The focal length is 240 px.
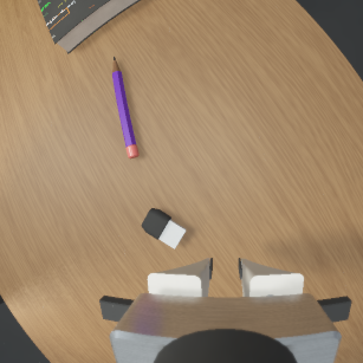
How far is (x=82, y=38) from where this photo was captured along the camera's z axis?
22.2 cm

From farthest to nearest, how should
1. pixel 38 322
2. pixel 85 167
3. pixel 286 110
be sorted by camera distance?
pixel 38 322 > pixel 85 167 > pixel 286 110

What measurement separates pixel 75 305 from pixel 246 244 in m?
0.204

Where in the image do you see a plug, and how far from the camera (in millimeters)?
[162, 227], 199 millimeters

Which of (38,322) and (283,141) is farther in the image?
(38,322)

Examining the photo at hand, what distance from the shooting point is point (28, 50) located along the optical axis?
0.791 feet

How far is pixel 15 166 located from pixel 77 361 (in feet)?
0.841

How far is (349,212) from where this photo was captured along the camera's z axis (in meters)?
0.182

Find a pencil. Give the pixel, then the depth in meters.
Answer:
(124,111), 0.206 meters

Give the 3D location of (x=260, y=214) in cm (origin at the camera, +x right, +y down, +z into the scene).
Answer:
(6.7, 2.9, 19.7)

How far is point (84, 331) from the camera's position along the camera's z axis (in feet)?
0.771

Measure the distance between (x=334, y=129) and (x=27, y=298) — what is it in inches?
15.87

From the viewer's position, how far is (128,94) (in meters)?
0.216

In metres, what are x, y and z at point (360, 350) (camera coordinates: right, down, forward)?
(0.200, 0.207, 0.178)

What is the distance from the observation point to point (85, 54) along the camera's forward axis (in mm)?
224

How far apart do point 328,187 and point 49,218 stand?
11.07 inches

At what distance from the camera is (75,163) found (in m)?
0.227

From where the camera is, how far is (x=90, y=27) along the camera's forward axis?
0.703 ft
